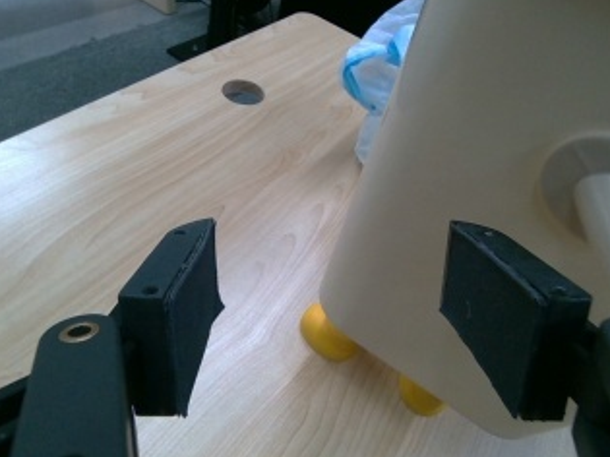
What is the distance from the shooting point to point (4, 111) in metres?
1.273

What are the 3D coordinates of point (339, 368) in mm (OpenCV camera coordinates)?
(25, 100, 299)

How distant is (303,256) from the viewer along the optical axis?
354 mm

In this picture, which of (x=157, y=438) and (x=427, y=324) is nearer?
(x=427, y=324)

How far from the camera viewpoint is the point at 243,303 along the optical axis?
12.38 inches

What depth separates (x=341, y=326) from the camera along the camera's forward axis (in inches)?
9.17

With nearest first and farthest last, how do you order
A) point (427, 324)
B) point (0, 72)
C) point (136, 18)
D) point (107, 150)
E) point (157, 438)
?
1. point (427, 324)
2. point (157, 438)
3. point (107, 150)
4. point (0, 72)
5. point (136, 18)

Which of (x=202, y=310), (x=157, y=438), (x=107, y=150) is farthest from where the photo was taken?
(x=107, y=150)

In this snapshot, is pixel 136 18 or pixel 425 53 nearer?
pixel 425 53

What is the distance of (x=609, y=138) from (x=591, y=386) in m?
0.069

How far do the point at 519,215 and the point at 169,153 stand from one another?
0.334 m

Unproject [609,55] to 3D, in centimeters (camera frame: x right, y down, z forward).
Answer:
(7.2, -4.1, 10.0)

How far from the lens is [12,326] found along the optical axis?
266 mm

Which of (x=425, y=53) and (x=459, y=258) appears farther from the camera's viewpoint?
(x=425, y=53)

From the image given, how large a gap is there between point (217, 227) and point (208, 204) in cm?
2.7

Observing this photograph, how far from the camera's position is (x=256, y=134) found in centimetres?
44.0

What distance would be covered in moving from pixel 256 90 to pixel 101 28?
155.2 centimetres

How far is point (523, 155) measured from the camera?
0.124 metres

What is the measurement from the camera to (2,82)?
4.437ft

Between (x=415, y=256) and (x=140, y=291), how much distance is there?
0.126 m

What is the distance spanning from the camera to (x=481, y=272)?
0.285 feet

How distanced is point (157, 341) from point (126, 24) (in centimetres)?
201.3

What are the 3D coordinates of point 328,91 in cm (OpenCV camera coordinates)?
(2.9, -16.9, 52.1)
